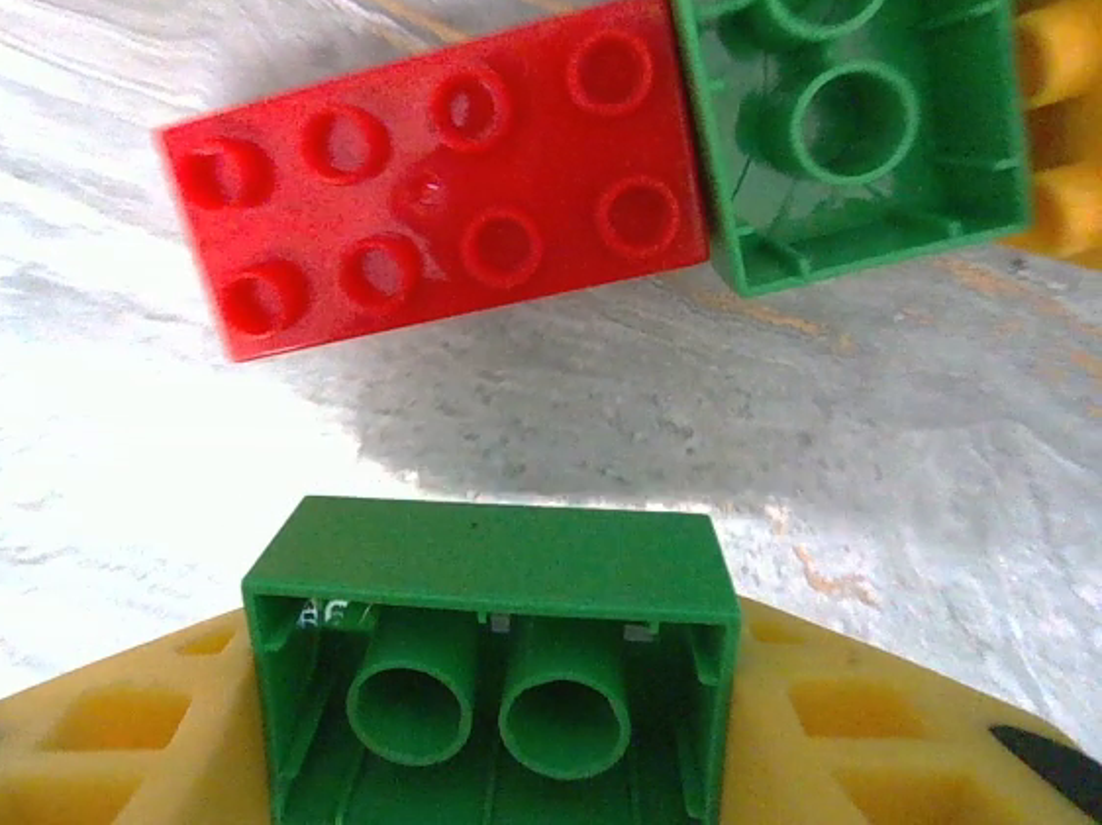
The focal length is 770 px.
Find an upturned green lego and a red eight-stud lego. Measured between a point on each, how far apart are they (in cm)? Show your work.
Upturned green lego: at (848, 71), depth ≈ 8.1 cm
Red eight-stud lego: at (436, 179), depth ≈ 9.2 cm
Difference across the image ≈ 4.5 cm
Depth difference = 9.2 − 8.1 = 1.1 cm
Distance = √(difference across the image² + depth difference²) = √(4.5² + 1.1²) = 4.6 cm
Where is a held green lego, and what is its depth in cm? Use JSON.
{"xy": [491, 571], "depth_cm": 7.6}
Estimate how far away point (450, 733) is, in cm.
8.0
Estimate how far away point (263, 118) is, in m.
0.093
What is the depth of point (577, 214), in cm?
9.1
